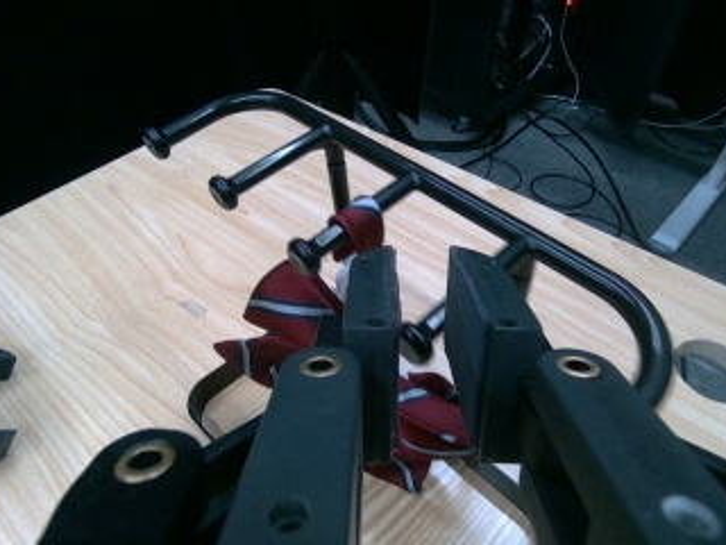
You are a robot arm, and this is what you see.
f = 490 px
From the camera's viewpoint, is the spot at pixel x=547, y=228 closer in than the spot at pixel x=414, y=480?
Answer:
nope
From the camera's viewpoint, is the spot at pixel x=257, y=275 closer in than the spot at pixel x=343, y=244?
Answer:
nope
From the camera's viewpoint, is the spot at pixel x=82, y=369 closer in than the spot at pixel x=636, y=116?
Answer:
yep
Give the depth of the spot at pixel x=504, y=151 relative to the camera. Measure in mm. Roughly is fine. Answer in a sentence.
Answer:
Its depth is about 1614 mm.
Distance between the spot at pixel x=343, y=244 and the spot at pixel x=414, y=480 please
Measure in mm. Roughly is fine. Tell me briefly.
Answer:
Around 165 mm, point to point.
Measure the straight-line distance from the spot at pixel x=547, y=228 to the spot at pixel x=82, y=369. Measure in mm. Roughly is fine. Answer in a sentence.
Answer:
It comes to 378 mm.
